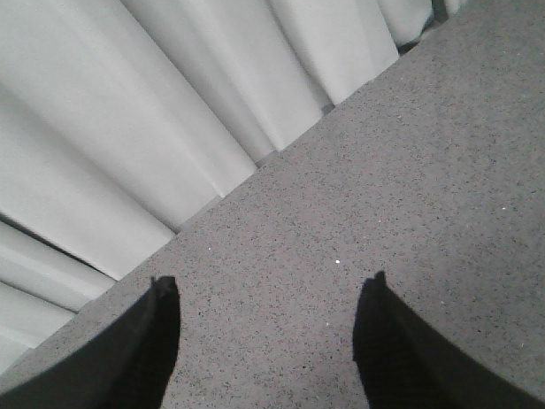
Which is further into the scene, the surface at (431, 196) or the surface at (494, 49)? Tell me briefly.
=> The surface at (494, 49) is farther.
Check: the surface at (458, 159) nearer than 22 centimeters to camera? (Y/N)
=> N
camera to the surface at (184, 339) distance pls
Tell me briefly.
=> Close to 55.2 centimeters.
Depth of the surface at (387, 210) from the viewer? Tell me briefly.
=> It's roughly 54.2 centimeters from the lens.
